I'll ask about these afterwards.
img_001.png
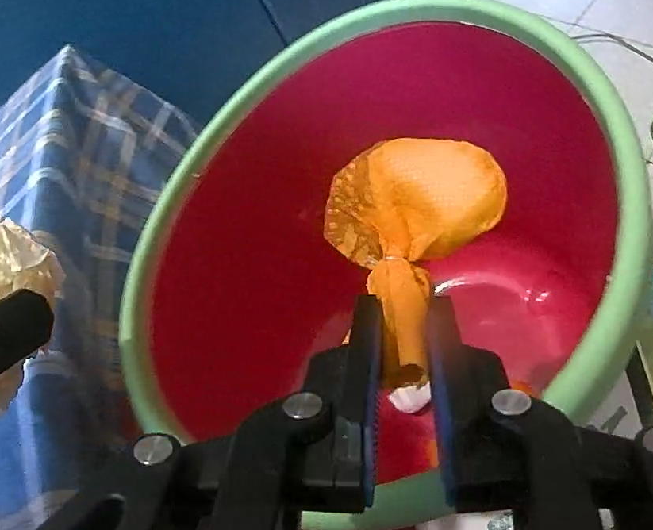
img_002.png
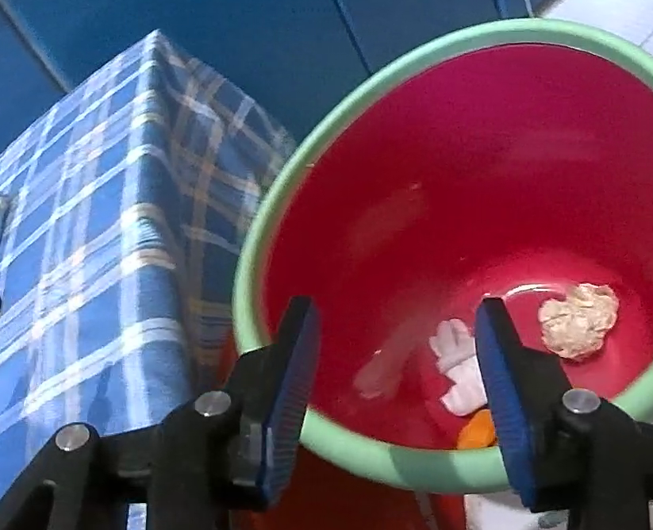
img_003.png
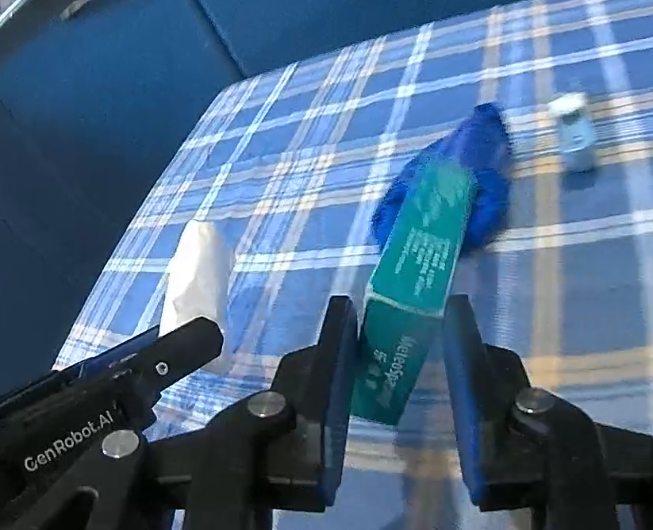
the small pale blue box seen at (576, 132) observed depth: 22.1 cm
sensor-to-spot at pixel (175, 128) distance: 63.5 cm
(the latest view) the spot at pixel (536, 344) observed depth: 18.0 cm
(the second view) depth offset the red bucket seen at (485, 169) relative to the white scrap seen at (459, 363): -6.8 cm
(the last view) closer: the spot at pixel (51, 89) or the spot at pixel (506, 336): the spot at pixel (506, 336)
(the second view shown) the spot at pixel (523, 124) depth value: 29.1 cm
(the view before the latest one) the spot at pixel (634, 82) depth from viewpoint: 19.8 cm
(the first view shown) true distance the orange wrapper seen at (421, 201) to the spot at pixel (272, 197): 20.6 cm
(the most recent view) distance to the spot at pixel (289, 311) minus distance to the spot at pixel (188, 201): -13.8 cm
